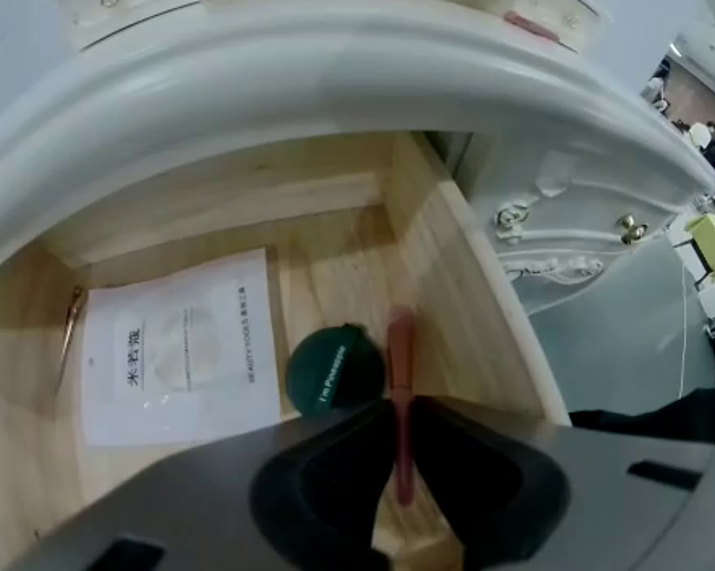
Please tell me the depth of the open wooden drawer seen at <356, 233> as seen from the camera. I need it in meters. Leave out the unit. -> 0.18
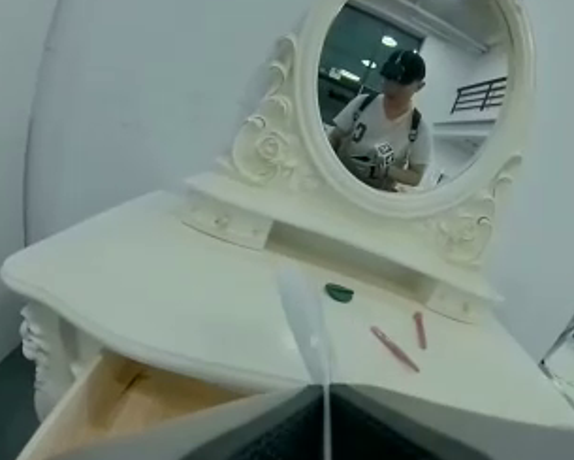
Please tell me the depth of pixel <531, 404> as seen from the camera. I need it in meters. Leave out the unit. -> 0.34
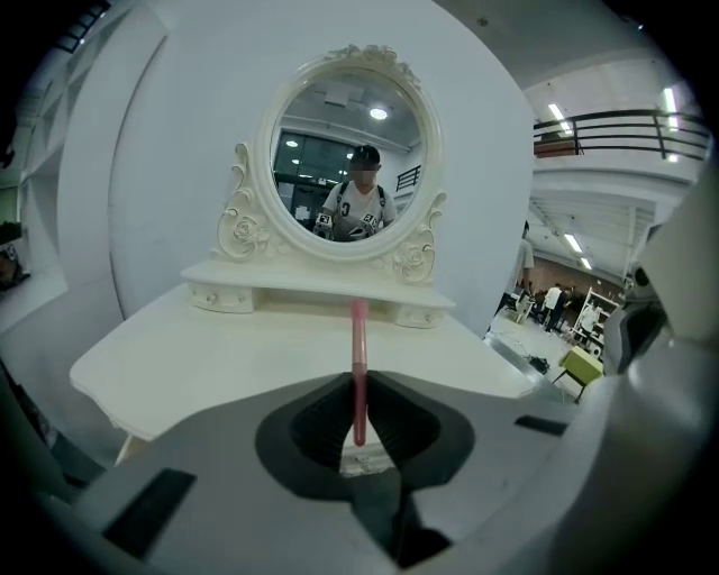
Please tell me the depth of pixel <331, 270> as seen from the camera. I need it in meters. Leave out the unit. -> 0.49
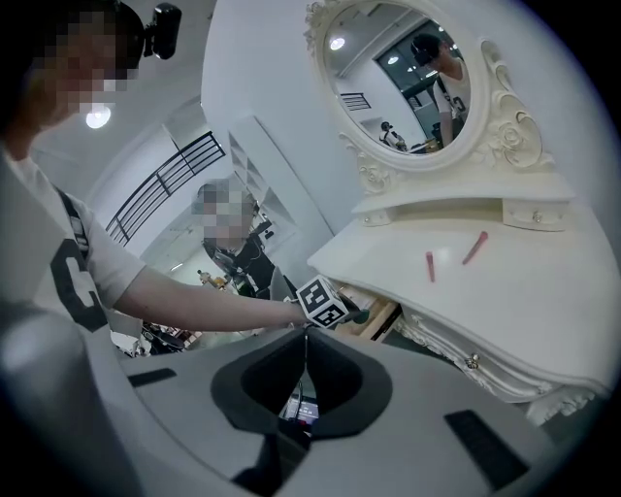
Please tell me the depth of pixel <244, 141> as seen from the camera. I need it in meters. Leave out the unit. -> 0.98
